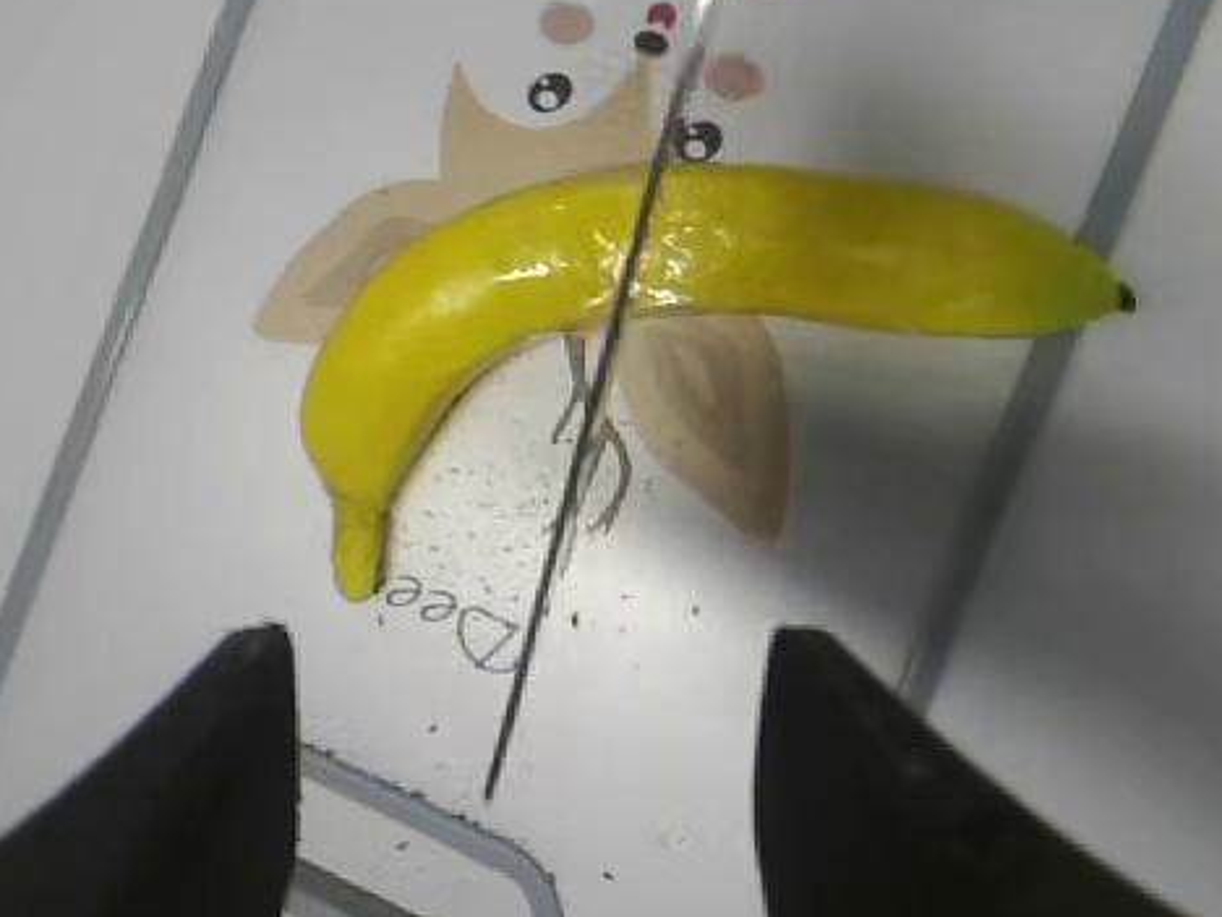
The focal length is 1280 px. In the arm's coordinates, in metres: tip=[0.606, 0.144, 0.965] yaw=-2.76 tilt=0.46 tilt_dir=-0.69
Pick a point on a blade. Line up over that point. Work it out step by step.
Blade: pixel (612, 320)
Spot straight below the gripper: (695, 558)
Error right in the picture: about -0.016 m
Error up in the picture: about 0.054 m
Picture right, in the arm's axes = (cos(yaw), sin(yaw)) = (cos(-2.76), sin(-2.76)) = (-0.928, -0.372)
Picture up, in the arm's axes = (-sin(yaw), cos(yaw)) = (0.372, -0.928)
Move = error right * picture right + error up * picture up = -0.016 * (-0.928, -0.372) + 0.054 * (0.372, -0.928) = (0.035, -0.044) m
New position = tip + move = (0.606, 0.144) + (0.035, -0.044) = (0.641, 0.100) m
Distance to move = sqrt(0.035^2 + (-0.044)^2) = 0.056 m
Lined up already (within 0.02 m)? 0.056 >= 0.02, so no
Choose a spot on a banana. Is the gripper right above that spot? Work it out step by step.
Banana: pixel (703, 254)
Spot straight below the gripper: (695, 558)
Error right in the picture: about 0.004 m
Error up in the picture: about 0.066 m
Picture right, in the arm's axes = (cos(yaw), sin(yaw)) = (cos(-2.76), sin(-2.76)) = (-0.928, -0.372)
Picture up, in the arm's axes = (-sin(yaw), cos(yaw)) = (0.372, -0.928)
Move = error right * picture right + error up * picture up = 0.004 * (-0.928, -0.372) + 0.066 * (0.372, -0.928) = (0.021, -0.063) m
New position = tip + move = (0.606, 0.144) + (0.021, -0.063) = (0.627, 0.081) m
Distance to move = sqrt(0.021^2 + (-0.063)^2) = 0.066 m
Lined up (within 0.02 m)? 0.066 >= 0.02, so no
